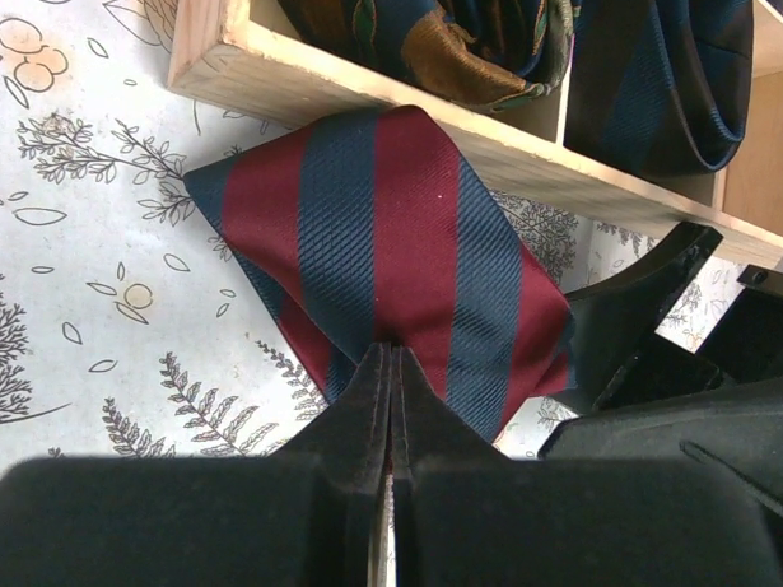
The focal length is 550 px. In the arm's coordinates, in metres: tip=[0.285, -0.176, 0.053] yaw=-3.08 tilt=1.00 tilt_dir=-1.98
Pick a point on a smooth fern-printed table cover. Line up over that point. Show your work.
Smooth fern-printed table cover: pixel (71, 335)
Where the gripper would land: (314, 338)
Error right in the image ≈ -0.072 m
Error up in the image ≈ 0.005 m
Image right, in the arm's axes = (cos(yaw), sin(yaw)) = (cos(-3.08), sin(-3.08)) = (-0.998, -0.062)
Image up, in the arm's axes = (-sin(yaw), cos(yaw)) = (0.062, -0.998)
Move = error right × image right + error up × image up = -0.072 × (-0.998, -0.062) + 0.005 × (0.062, -0.998) = (0.072, -0.001) m
Goal = tip + move = (0.285, -0.176) + (0.072, -0.001) = (0.357, -0.177) m
Length of the move = √(0.072² + (-0.001)²) = 0.072 m
Lined up before the move (within 0.02 m)? 0.072 ≥ 0.02, so no
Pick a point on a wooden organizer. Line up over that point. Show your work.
Wooden organizer: pixel (243, 65)
Where the gripper would land: (314, 338)
Error right in the image ≈ -0.039 m
Error up in the image ≈ 0.073 m
Image right, in the arm's axes = (cos(yaw), sin(yaw)) = (cos(-3.08), sin(-3.08)) = (-0.998, -0.062)
Image up, in the arm's axes = (-sin(yaw), cos(yaw)) = (0.062, -0.998)
Move = error right × image right + error up × image up = -0.039 × (-0.998, -0.062) + 0.073 × (0.062, -0.998) = (0.043, -0.070) m
Goal = tip + move = (0.285, -0.176) + (0.043, -0.070) = (0.328, -0.246) m
Length of the move = √(0.043² + (-0.070)²) = 0.082 m
Lined up before the move (within 0.02 m)? 0.082 ≥ 0.02, so no
